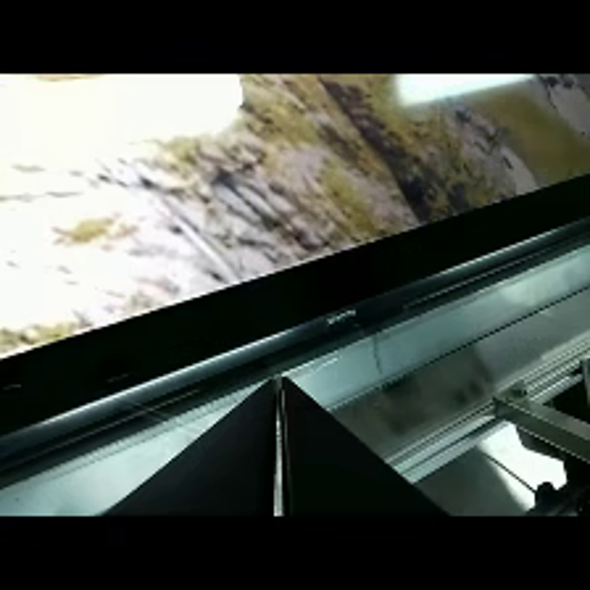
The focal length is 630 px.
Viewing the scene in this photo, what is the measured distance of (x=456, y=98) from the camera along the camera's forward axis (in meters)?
0.554

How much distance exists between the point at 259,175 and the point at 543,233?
0.320 meters

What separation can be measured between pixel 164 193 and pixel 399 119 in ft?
0.711

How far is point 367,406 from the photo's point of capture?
0.482m

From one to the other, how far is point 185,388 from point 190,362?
0.019 meters

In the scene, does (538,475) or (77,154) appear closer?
(77,154)

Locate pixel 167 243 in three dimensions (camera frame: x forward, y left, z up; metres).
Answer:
(0.425, 0.072, 0.041)

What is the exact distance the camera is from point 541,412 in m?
0.494

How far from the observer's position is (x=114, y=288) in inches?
16.05

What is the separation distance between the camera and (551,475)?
1.839ft

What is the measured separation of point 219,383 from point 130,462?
0.265 feet

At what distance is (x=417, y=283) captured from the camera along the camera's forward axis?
537 mm

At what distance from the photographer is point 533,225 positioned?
61.3cm

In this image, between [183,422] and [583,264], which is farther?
[583,264]

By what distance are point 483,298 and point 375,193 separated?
142 millimetres

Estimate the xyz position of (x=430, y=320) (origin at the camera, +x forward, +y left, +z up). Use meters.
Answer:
(0.525, -0.129, -0.013)

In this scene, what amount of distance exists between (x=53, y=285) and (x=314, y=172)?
0.210m

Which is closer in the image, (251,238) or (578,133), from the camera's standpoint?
(251,238)

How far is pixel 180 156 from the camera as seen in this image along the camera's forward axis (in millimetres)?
428

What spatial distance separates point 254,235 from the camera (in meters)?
0.456

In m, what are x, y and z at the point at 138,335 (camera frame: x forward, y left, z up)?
(0.415, 0.090, -0.020)
